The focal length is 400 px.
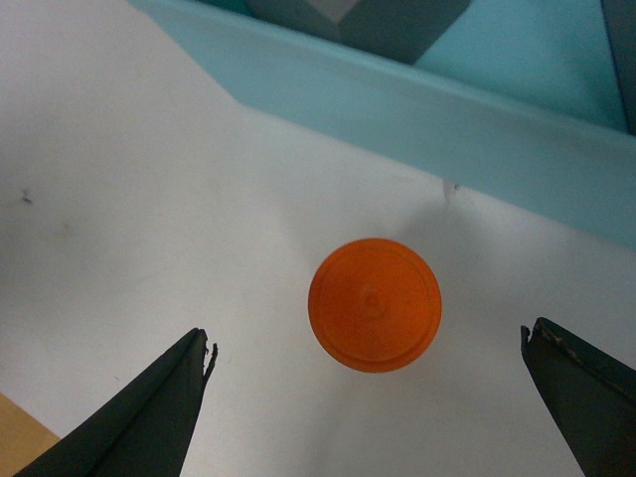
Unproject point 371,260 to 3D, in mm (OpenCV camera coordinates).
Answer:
(19, 6, 141)

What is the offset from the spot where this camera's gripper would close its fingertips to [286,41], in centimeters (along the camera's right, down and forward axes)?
(-1.9, -9.3, 3.7)

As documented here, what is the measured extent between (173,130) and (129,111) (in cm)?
3.8

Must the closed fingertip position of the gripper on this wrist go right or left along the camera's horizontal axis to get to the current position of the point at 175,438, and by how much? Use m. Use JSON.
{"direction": "left", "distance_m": 0.038}

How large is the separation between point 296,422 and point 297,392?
0.053 ft

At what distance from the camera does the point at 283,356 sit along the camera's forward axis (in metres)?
0.218

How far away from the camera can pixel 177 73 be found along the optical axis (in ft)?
0.863

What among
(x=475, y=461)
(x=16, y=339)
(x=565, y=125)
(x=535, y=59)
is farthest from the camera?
(x=16, y=339)

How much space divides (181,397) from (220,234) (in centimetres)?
15.9

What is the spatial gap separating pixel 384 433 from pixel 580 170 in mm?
152

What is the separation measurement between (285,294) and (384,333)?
97mm

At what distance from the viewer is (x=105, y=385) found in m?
0.233

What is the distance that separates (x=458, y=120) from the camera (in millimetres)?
140

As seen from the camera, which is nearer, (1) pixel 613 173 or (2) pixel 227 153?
(1) pixel 613 173

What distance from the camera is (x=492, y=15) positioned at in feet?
0.760

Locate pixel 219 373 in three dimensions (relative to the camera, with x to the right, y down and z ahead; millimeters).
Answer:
(-56, 73, 223)

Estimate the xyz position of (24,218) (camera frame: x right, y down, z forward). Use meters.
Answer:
(-0.200, -0.017, 0.267)

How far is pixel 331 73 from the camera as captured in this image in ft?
0.483

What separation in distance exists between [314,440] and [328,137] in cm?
17.0

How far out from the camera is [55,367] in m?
0.242

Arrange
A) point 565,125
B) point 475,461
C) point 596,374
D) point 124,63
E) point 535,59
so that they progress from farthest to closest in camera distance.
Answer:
1. point 124,63
2. point 535,59
3. point 475,461
4. point 565,125
5. point 596,374

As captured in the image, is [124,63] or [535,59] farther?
[124,63]

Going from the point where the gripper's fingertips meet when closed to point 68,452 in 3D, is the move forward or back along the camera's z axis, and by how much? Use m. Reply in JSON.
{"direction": "back", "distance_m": 0.038}

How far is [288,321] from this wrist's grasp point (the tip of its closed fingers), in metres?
0.125

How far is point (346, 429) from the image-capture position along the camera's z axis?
20.7cm

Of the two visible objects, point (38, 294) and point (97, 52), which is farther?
point (97, 52)

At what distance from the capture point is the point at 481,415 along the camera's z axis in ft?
0.645
